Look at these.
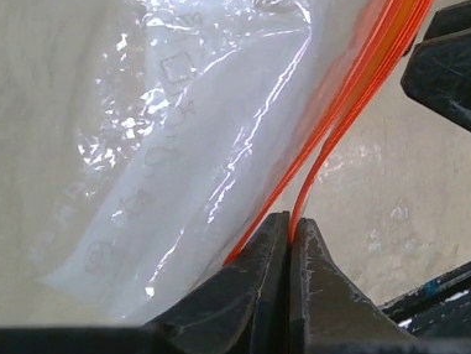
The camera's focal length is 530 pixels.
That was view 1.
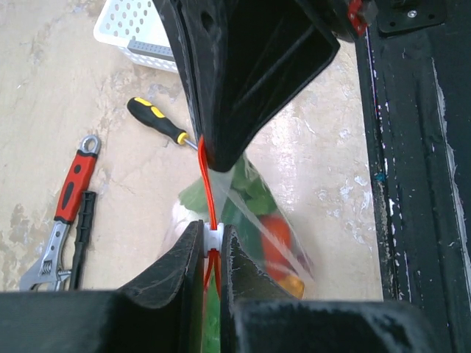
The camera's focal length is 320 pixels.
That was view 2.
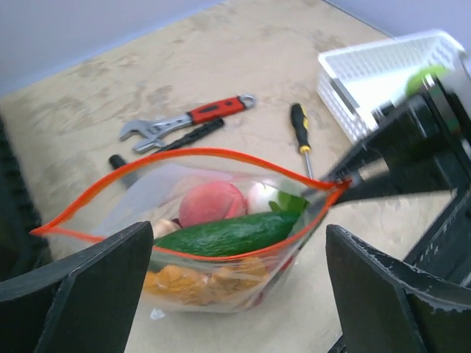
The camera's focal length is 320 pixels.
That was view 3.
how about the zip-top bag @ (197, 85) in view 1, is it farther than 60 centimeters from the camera No
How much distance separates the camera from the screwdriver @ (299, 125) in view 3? 55.7 centimeters
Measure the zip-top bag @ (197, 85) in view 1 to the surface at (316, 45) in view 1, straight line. 7.2 centimeters
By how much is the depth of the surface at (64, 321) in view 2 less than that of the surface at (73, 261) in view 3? 6.9 centimeters
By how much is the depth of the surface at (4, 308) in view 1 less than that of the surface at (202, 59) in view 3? 41.8 centimeters
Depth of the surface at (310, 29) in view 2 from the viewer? 12.2 centimeters
